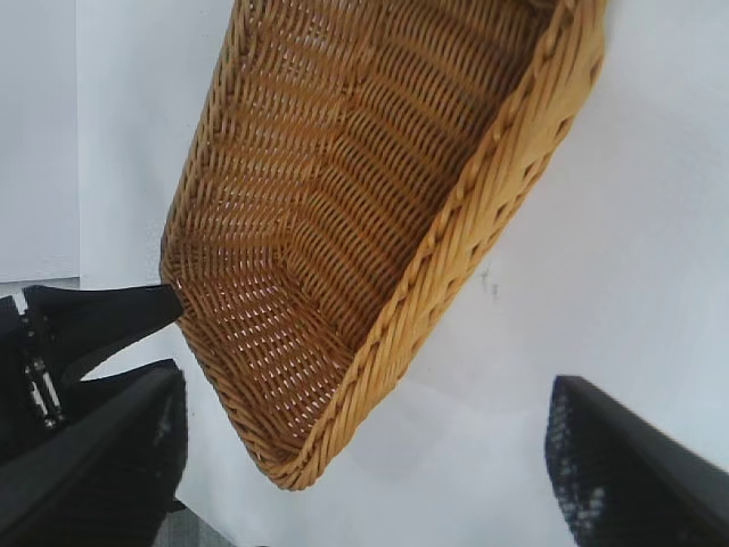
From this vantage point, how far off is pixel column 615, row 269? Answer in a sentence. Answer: Measured from the camera, pixel column 615, row 269 is 0.256 m away.
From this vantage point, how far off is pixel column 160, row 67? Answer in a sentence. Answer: Measured from the camera, pixel column 160, row 67 is 0.526 m away.
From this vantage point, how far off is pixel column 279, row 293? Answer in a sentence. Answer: Measured from the camera, pixel column 279, row 293 is 0.382 m away.
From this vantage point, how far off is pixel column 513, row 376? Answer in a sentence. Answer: Measured from the camera, pixel column 513, row 376 is 0.290 m away.
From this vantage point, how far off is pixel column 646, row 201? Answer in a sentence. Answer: Measured from the camera, pixel column 646, row 201 is 0.246 m away.
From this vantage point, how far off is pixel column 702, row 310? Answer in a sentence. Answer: Measured from the camera, pixel column 702, row 310 is 0.234 m away.
